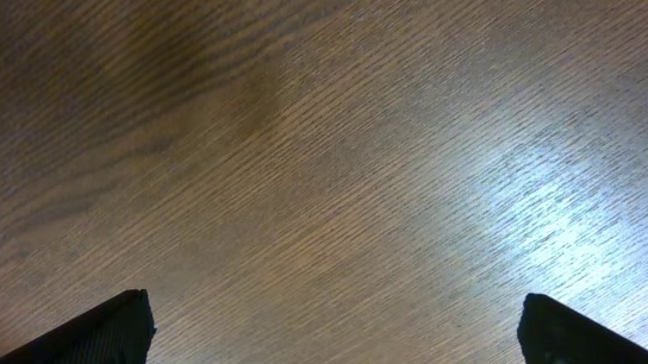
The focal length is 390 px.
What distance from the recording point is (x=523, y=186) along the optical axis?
0.190 metres

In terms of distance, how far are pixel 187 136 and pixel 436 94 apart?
0.118m

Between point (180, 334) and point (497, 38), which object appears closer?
point (497, 38)

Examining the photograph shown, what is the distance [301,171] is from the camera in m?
0.187

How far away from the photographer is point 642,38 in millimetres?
170

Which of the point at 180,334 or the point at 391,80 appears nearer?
the point at 391,80

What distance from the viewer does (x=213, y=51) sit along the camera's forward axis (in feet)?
0.560

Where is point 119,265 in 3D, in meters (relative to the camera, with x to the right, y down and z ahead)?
(-0.105, 0.043, 0.202)

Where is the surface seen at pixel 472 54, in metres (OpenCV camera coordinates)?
(0.067, -0.058, 0.171)

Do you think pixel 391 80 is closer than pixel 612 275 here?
Yes

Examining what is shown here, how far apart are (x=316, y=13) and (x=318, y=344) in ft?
0.562

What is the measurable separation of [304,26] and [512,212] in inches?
5.38

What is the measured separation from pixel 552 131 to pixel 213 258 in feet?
0.588

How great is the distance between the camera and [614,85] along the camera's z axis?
0.577 feet

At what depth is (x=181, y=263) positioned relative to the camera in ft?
0.661

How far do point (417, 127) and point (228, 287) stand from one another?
0.416 ft

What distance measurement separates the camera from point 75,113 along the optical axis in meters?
0.178

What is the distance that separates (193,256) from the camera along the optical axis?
20.0cm

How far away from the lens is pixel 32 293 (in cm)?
20.6

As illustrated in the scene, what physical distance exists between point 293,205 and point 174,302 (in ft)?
0.278

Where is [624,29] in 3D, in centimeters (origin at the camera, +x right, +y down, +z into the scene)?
(13.6, -6.9, 16.8)
